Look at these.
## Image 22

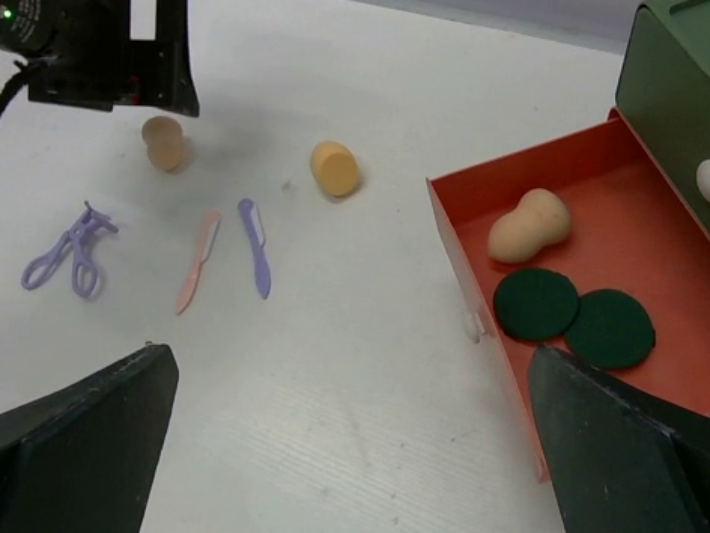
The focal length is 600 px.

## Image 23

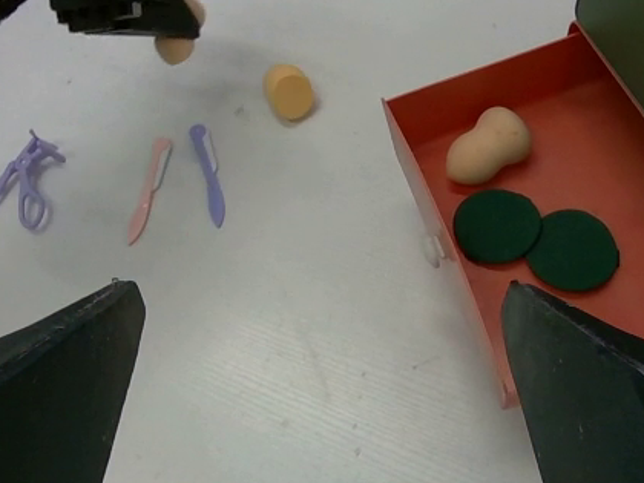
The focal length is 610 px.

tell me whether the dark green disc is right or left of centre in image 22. right
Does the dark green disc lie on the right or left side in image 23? right
